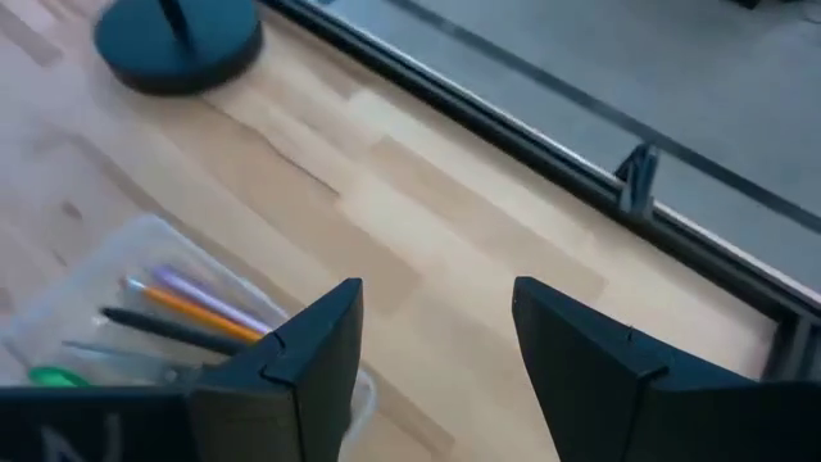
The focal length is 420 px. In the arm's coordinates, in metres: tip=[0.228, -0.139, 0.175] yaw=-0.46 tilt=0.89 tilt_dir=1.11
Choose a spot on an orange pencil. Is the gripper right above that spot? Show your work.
Orange pencil: at (155, 294)
Going straight down, the gripper lands at: (423, 403)
Offset right in the picture ≈ -0.190 m
Offset up in the picture ≈ 0.070 m
Picture right, in the arm's axes = (cos(yaw), sin(yaw)) = (cos(-0.46), sin(-0.46)) = (0.896, -0.444)
Picture up, in the arm's axes = (-sin(yaw), cos(yaw)) = (0.444, 0.896)
Move = offset right * picture right + offset up * picture up = -0.190 * (0.896, -0.444) + 0.070 * (0.444, 0.896) = (-0.139, 0.147) m
New position = tip + move = (0.228, -0.139) + (-0.139, 0.147) = (0.089, 0.008) m
Distance to move = sqrt((-0.139)^2 + 0.147^2) = 0.202 m
Lined up (within 0.02 m)? 0.202 >= 0.02, so no
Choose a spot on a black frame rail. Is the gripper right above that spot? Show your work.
Black frame rail: at (613, 193)
Going straight down, the gripper lands at: (423, 403)
Offset right in the picture ≈ 0.159 m
Offset up in the picture ≈ 0.159 m
Picture right, in the arm's axes = (cos(yaw), sin(yaw)) = (cos(-0.46), sin(-0.46)) = (0.896, -0.444)
Picture up, in the arm's axes = (-sin(yaw), cos(yaw)) = (0.444, 0.896)
Move = offset right * picture right + offset up * picture up = 0.159 * (0.896, -0.444) + 0.159 * (0.444, 0.896) = (0.213, 0.072) m
New position = tip + move = (0.228, -0.139) + (0.213, 0.072) = (0.441, -0.067) m
Distance to move = sqrt(0.213^2 + 0.072^2) = 0.225 m
Lined up (within 0.02 m)? 0.225 >= 0.02, so no
